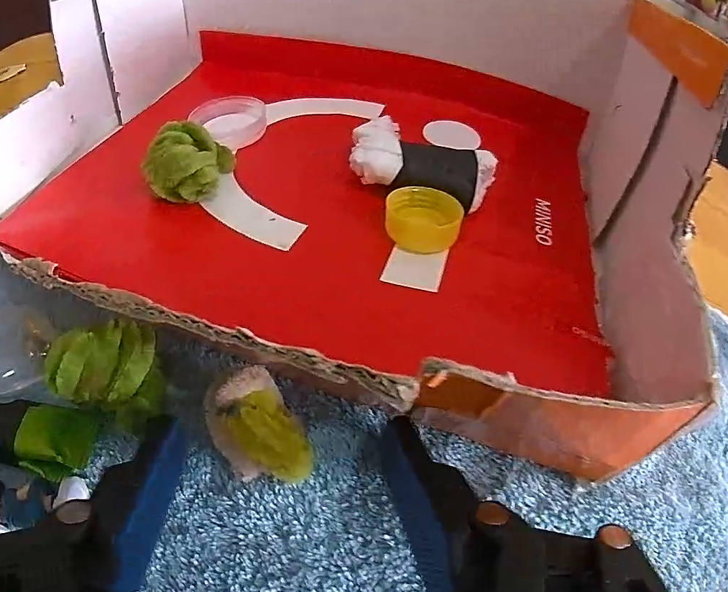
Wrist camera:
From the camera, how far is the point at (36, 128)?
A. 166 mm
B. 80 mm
A
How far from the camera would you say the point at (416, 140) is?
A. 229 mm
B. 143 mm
A
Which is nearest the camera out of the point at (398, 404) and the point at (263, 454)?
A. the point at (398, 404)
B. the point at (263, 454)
A
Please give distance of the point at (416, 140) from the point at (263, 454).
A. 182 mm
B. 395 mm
A
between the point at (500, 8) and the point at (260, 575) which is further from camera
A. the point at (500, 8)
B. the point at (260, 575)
A
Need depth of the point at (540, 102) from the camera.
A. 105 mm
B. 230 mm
B
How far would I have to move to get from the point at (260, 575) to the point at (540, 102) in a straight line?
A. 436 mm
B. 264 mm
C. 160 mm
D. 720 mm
B
